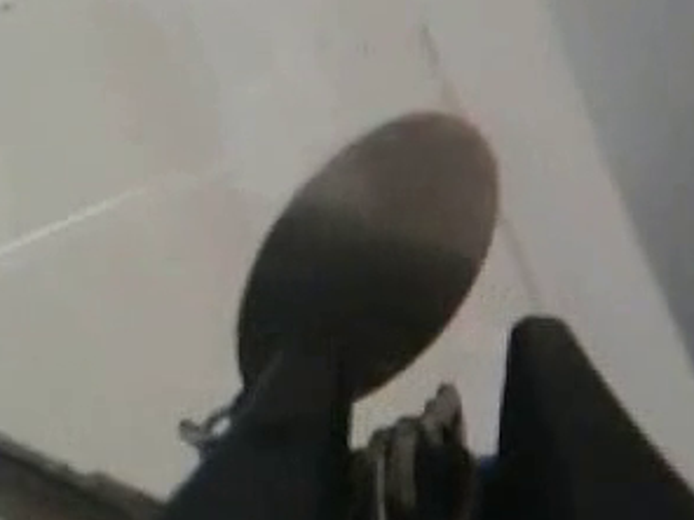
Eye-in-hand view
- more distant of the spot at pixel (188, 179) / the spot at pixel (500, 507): The spot at pixel (188, 179).
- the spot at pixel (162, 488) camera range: 0.285 m.
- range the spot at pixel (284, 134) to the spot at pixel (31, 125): 0.059 m.
